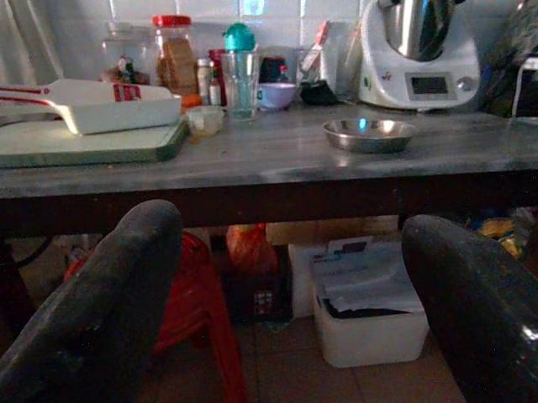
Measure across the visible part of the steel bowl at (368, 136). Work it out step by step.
True size ≈ 12.8 cm
Endpoints: (327, 136), (412, 136)
Size in the image = 412 − 327 = 85 px
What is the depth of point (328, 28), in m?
1.010
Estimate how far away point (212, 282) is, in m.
0.729
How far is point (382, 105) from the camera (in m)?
0.886
